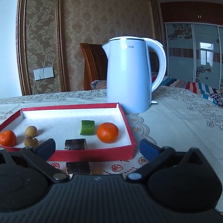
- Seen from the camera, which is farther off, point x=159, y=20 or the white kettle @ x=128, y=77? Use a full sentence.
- Out of point x=159, y=20 and the white kettle @ x=128, y=77, the one further from the camera is point x=159, y=20.
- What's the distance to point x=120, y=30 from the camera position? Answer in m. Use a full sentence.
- Point x=120, y=30 has a depth from the camera of 1.541 meters.
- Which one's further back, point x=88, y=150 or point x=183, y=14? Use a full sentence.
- In terms of distance to the camera, between point x=88, y=150 and point x=183, y=14 the larger belongs to point x=183, y=14.
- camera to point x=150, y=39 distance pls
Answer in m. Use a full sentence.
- Point x=150, y=39 is at a depth of 0.340 meters.
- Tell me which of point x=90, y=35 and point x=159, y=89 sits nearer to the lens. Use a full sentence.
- Of point x=90, y=35 and point x=159, y=89, the lower depth value goes to point x=159, y=89.
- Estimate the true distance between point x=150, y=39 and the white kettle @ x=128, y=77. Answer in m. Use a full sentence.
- As the crow flies, point x=150, y=39 to the white kettle @ x=128, y=77 is 0.143 meters.
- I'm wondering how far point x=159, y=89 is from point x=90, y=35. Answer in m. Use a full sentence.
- distance from point x=90, y=35 to point x=159, y=89 is roughly 1.021 meters
